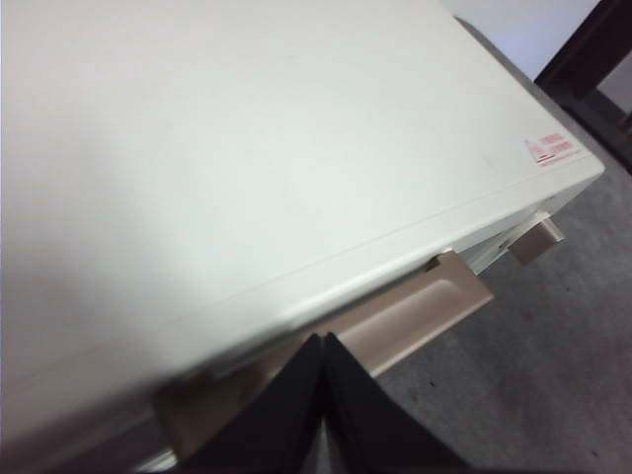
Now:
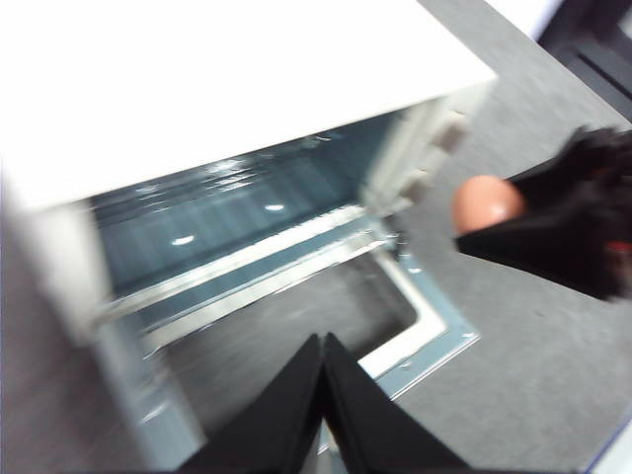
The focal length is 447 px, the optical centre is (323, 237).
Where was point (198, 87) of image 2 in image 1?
[190, 189]
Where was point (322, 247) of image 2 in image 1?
hidden
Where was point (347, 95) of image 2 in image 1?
[430, 204]
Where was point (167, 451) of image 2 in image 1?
out of view
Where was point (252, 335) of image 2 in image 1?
out of view
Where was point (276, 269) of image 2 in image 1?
hidden
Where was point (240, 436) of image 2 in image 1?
on the gripper
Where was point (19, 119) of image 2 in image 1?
out of view
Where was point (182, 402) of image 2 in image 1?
out of view
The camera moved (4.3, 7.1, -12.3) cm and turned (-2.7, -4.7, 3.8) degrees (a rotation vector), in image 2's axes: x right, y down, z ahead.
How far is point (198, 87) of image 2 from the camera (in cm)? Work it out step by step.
Same point in image 1: (190, 189)
Lens distortion: small
Without the rotation = (190, 189) rotated by (2.7, 4.7, -3.8) degrees = (225, 176)
Disparity in y = 176 − 87 = 89 px
Pixels from centre = 176 − 237 = -61 px
Depth = (focal length × move down − pixels from centre × move ahead) ÷ disparity = (447 × 7.1 − (-61) × (-12.3)) ÷ 89 = (3173.7 − 750.3) ÷ 89 = 2423.4 ÷ 89 = 27.2 cm
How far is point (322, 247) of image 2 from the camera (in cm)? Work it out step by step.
Same point in image 1: hidden, so can't triangulate
Depth ≈ 44.6 cm
